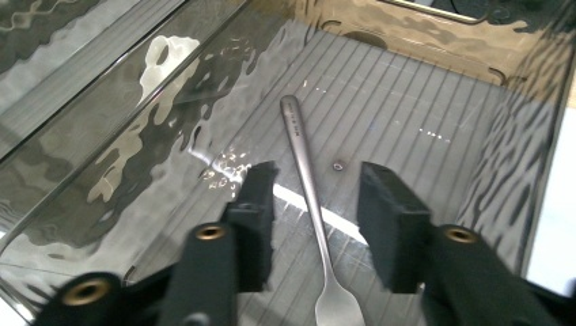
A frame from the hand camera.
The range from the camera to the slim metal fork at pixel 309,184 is 18 centimeters.
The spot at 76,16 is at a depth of 26 centimeters.
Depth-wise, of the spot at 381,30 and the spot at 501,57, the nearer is the spot at 501,57.
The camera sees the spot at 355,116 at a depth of 21 centimeters.
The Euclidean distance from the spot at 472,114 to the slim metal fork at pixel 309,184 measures 12 centimeters.
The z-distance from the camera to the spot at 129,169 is 18 centimeters.
